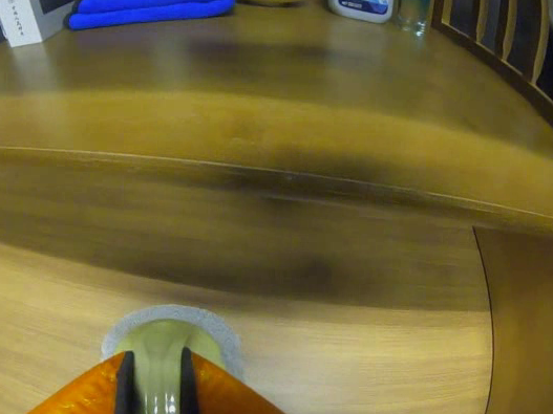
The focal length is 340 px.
Query: depth check: point 101,262 beyond point 121,125?
Result: Yes.
Query: Please identify which of point 331,374 and point 51,87 is nearest the camera. Reply in plain English.
Result: Going with point 51,87.
Query: Depth to point 181,20, please. Reply in plain English.
Result: Roughly 8.9 inches from the viewpoint.
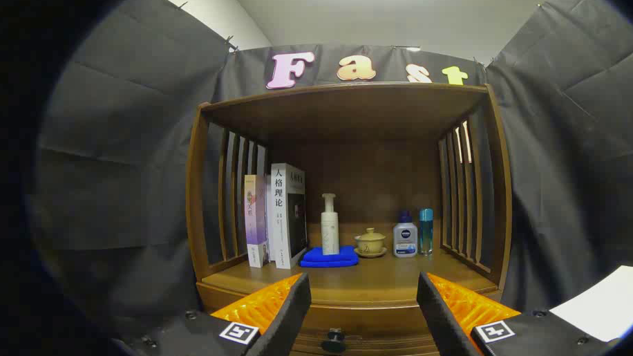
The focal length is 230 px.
Query: depth check: point 422,32 beyond point 326,86?
Result: Yes.
Query: Please identify which of point 191,155 and point 231,147 is nearest the camera. Reply in plain English.
Result: Going with point 191,155.
Query: Depth to point 558,223, please. Reply in plain English.
Result: Roughly 19.4 inches from the viewpoint.
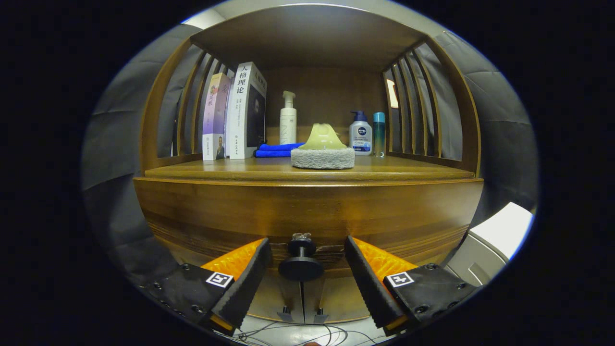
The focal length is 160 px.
Query: depth check: point 386,72 beyond point 215,189?
Result: Yes.
Query: Please identify which of point 433,163 and point 374,191 is nearest the camera. Reply in plain English.
Result: Going with point 374,191.
Query: Depth to point 317,70, please. Reply in plain English.
Result: Roughly 16.3 inches from the viewpoint.
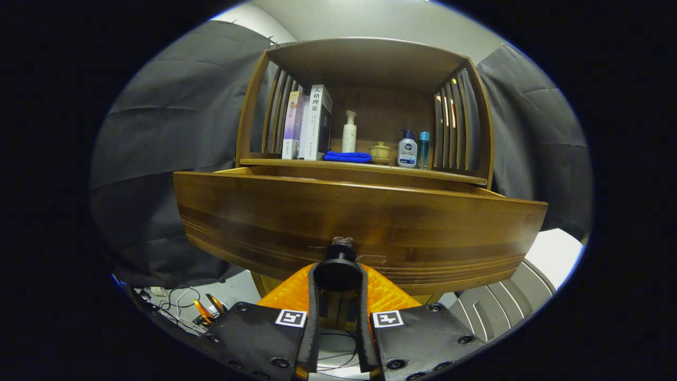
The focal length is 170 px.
Query: depth check: point 263,248 beyond point 415,239?
Result: Yes.
Query: Please identify which of point 484,241 and point 212,197 is nearest the camera. Reply in plain English.
Result: Going with point 484,241.
Query: Depth to point 247,248, please. Reply in plain English.
Result: Roughly 6.8 inches from the viewpoint.
